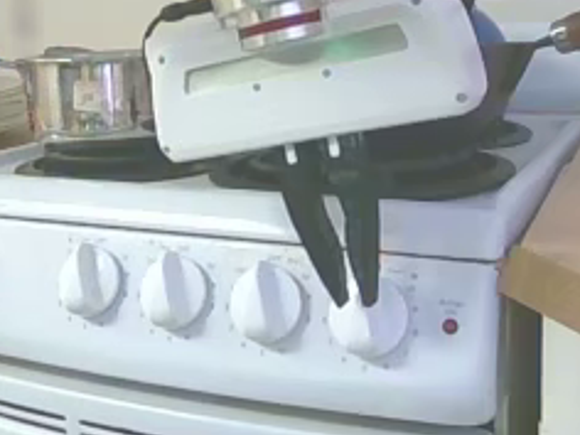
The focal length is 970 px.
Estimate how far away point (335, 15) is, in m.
0.521
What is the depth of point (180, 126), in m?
0.591
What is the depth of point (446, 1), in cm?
50.3
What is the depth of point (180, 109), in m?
0.590
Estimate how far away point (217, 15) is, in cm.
55.1
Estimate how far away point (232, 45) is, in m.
0.565
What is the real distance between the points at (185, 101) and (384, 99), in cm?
12.6
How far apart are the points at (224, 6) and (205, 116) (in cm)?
7.5
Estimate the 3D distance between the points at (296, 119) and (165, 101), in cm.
8.7
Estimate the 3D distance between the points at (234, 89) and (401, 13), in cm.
11.1
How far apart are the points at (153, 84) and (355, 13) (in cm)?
14.2
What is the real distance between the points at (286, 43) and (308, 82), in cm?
2.6
